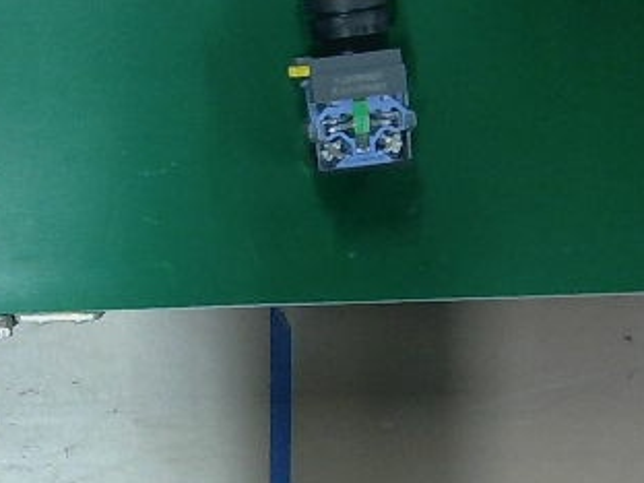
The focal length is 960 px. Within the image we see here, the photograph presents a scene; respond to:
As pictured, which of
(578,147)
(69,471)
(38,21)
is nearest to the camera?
(38,21)

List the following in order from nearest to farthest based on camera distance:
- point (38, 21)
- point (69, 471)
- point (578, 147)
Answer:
point (38, 21) < point (578, 147) < point (69, 471)

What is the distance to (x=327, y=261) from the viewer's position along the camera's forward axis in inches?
14.67

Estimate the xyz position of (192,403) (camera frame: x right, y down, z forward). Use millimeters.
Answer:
(-60, 76, 442)

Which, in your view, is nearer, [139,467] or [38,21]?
[38,21]

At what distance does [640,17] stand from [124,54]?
19.1 centimetres

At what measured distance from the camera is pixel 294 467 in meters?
0.45

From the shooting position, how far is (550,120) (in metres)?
0.38

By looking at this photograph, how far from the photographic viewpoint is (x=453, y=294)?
1.241 ft

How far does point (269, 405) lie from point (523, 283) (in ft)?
0.44

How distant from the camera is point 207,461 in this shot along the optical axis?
0.45 metres

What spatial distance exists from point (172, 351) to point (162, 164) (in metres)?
0.11

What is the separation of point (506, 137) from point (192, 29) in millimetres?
124

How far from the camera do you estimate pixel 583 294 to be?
38.3 centimetres

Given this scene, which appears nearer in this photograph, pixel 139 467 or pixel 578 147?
pixel 578 147

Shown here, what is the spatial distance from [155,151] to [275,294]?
7.1cm

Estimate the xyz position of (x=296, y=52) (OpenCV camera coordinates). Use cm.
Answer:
(-1.0, -7.0, 36.7)

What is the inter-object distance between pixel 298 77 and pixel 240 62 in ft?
0.07

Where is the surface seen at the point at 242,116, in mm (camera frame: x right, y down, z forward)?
(-30, -47, 367)

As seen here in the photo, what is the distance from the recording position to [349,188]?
1.220 feet

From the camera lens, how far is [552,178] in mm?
380

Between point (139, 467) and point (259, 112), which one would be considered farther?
point (139, 467)

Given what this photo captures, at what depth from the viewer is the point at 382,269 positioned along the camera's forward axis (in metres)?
0.38
